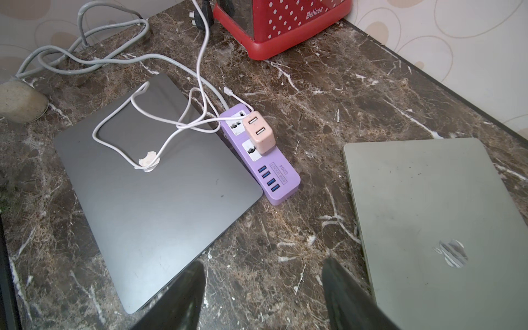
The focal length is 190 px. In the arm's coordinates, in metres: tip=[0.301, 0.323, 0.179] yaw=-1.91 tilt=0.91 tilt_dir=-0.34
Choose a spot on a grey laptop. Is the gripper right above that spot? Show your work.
Grey laptop: pixel (148, 205)
Going straight down, the gripper lands at: (264, 263)
Error right in the image ≈ -0.164 m
Error up in the image ≈ 0.066 m
Image right, in the arm's axes = (cos(yaw), sin(yaw)) = (cos(-1.91), sin(-1.91)) = (-0.333, -0.943)
Image up, in the arm's axes = (-sin(yaw), cos(yaw)) = (0.943, -0.333)
Move = error right × image right + error up × image up = -0.164 × (-0.333, -0.943) + 0.066 × (0.943, -0.333) = (0.117, 0.133) m
Target = tip + move = (0.301, 0.323) + (0.117, 0.133) = (0.418, 0.456) m
Length of the move = √(0.117² + 0.133²) = 0.177 m
Lined up (within 0.02 m)? 0.177 ≥ 0.02, so no
